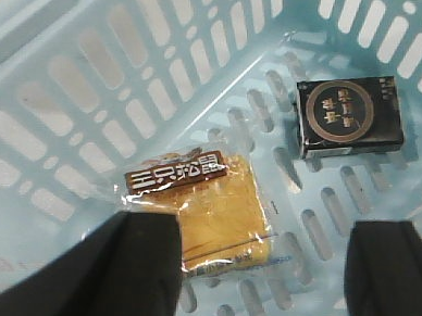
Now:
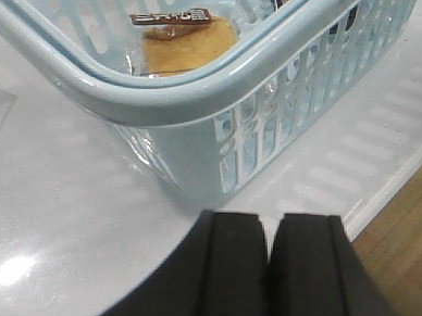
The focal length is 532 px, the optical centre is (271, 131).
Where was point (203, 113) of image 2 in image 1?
out of view
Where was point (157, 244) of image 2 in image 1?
out of view
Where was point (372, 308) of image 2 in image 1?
on the gripper
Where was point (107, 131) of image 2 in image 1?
hidden
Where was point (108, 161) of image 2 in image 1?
out of view
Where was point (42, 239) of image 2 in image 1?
out of view
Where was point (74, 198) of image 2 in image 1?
out of view
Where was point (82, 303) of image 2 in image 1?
out of view
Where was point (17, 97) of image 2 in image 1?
out of view
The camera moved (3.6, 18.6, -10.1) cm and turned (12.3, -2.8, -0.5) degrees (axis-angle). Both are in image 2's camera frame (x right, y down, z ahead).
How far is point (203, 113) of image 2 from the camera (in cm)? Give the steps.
Match in image 1: out of view, so can't triangulate
Depth ≈ 23.6 cm
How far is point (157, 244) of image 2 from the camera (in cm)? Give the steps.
Match in image 1: out of view, so can't triangulate
Depth ≈ 38.7 cm
